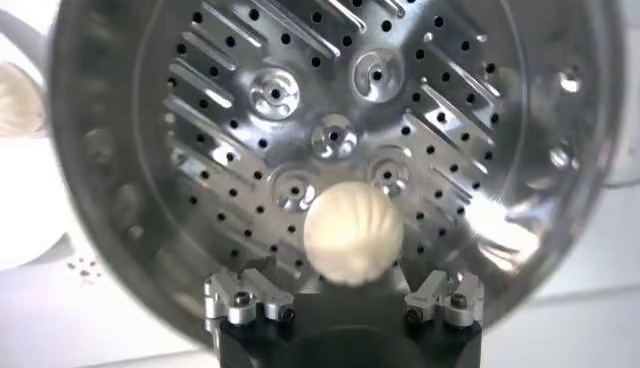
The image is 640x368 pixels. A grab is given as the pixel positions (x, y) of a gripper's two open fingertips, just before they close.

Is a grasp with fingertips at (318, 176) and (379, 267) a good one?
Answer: Yes

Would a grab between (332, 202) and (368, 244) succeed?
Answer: No

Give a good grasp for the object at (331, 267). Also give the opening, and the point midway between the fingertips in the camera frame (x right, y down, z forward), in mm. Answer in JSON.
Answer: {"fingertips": [[292, 235], [409, 214]], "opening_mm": 90, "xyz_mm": [20, 28, 250]}

